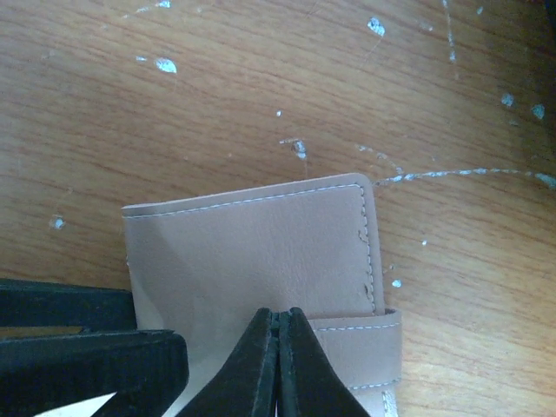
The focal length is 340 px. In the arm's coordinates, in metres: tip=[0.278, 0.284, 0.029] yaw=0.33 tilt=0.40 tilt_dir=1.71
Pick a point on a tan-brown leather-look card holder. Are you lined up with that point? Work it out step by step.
Tan-brown leather-look card holder: at (282, 247)
Going straight down, the gripper lands at: (278, 298)
Gap right in the image: about 0.000 m
Gap up in the image: about 0.020 m
Image right, in the arm's axes = (cos(yaw), sin(yaw)) = (cos(0.33), sin(0.33)) = (0.946, 0.324)
Image up, in the arm's axes = (-sin(yaw), cos(yaw)) = (-0.324, 0.946)
Move = gap right * image right + gap up * image up = 0.000 * (0.946, 0.324) + 0.020 * (-0.324, 0.946) = (-0.006, 0.019) m
Target = tip + move = (0.278, 0.284) + (-0.006, 0.019) = (0.272, 0.303) m
Length of the move = sqrt((-0.006)^2 + 0.019^2) = 0.01992 m
Lined up (within 0.02 m)? 0.01992 < 0.02, so yes
